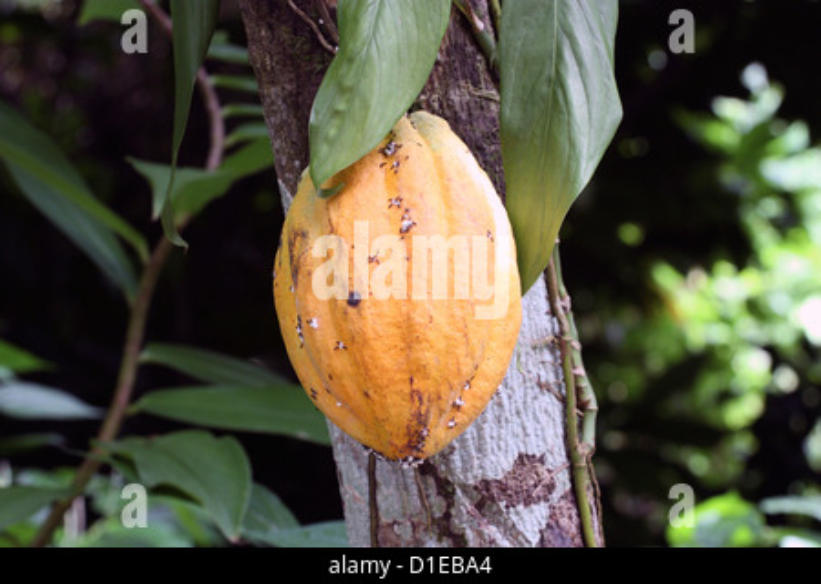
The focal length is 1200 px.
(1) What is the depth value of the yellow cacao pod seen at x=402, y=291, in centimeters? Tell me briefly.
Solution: 50.5 cm.
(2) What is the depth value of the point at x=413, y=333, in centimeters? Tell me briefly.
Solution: 50.7 cm.
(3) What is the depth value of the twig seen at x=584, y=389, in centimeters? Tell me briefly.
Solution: 61.4 cm.
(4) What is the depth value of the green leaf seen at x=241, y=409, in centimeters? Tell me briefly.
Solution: 83.4 cm.
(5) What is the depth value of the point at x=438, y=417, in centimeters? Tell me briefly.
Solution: 52.0 cm.
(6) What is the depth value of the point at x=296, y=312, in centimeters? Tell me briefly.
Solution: 52.6 cm.
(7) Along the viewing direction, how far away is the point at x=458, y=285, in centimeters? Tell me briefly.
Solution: 51.0 cm from the camera.
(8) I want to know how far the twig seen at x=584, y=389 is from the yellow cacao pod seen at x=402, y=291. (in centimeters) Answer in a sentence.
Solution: It's about 15.2 cm.
